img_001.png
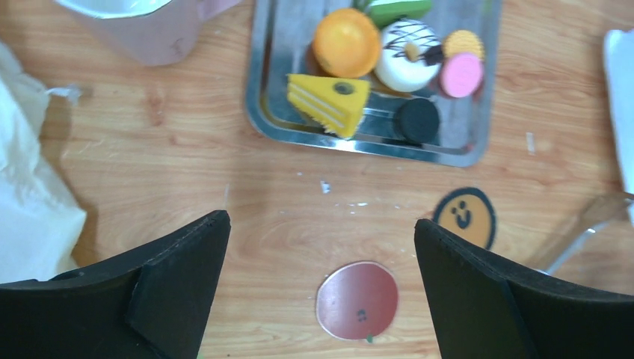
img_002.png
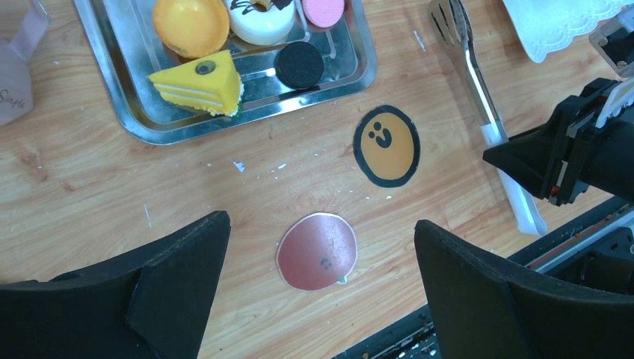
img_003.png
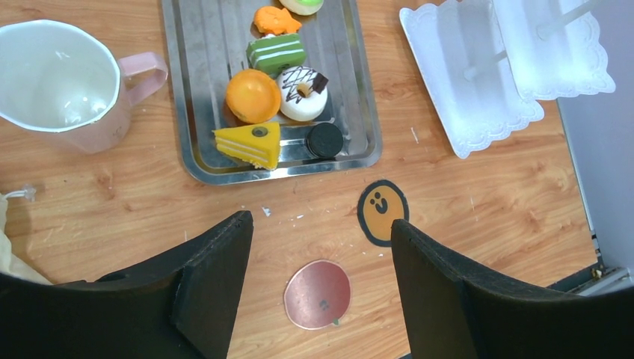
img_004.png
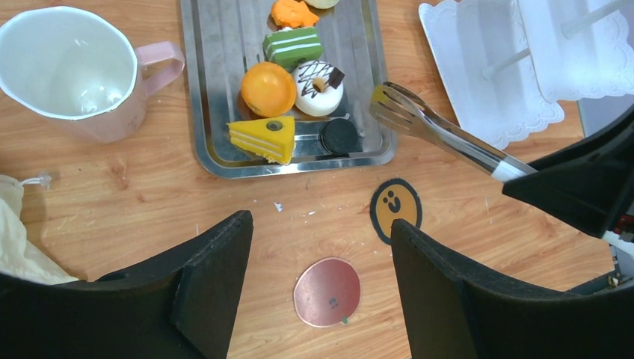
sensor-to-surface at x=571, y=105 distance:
618 millimeters
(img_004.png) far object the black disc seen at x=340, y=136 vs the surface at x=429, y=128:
The black disc seen at x=340, y=136
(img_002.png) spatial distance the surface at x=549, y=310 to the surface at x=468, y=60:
359 millimeters
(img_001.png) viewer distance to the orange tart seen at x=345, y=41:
290 millimeters
